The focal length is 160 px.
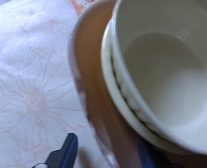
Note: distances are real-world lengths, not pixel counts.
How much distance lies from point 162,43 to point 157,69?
0.077 feet

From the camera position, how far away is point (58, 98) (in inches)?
5.34

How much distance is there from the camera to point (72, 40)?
0.290ft

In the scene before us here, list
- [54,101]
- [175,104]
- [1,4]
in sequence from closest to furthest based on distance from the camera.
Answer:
1. [175,104]
2. [54,101]
3. [1,4]

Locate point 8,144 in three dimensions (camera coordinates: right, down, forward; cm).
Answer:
(-8.6, 5.2, 11.8)

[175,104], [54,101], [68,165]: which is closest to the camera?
[68,165]

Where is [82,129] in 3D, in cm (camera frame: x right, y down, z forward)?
(-1.7, 3.8, 13.0)

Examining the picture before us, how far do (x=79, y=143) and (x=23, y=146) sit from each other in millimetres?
51

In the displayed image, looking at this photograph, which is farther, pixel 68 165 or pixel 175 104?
pixel 175 104

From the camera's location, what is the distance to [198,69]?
4.55 inches

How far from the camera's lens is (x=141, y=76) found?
10.9 centimetres

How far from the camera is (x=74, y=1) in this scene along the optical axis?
17.0 centimetres

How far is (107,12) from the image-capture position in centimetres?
10.3

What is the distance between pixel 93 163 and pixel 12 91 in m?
0.099

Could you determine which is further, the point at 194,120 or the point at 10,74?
the point at 10,74

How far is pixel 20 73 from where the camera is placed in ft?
0.456

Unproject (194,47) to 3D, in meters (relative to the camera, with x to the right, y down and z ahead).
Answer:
(0.076, -0.032, 0.116)

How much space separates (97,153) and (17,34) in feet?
0.478

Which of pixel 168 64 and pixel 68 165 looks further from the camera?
pixel 168 64

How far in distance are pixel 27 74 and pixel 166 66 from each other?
121mm

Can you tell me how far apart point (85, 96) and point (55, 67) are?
7.1 cm

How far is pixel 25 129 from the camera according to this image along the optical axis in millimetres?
124

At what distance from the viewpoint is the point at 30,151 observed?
0.390ft
